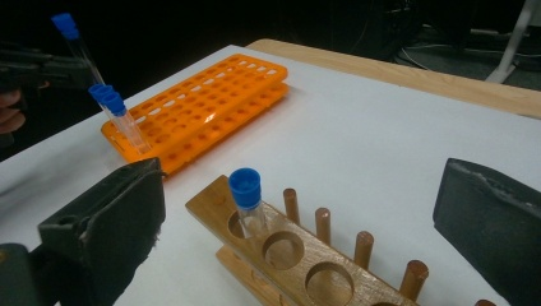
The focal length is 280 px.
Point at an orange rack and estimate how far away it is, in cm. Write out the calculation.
Location: (192, 115)
Edge pixels: (124, 156), (283, 67)
Apparent size = √((283 − 124)² + (156 − 67)²) = 182 px
Real size ≈ 23.8 cm
Distance = focal length × real size ÷ apparent size = 280 × 23.8 ÷ 182 = 36.6 cm
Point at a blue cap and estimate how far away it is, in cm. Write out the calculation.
Location: (245, 180)
Edge pixels: (243, 168), (247, 209)
Apparent size = √((247 − 243)² + (209 − 168)²) = 41 px
Real size ≈ 2.1 cm
Distance = focal length × real size ÷ apparent size = 280 × 2.1 ÷ 41 = 14.3 cm
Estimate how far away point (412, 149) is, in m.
0.304
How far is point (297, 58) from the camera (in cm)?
56.8
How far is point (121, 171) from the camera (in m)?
0.075
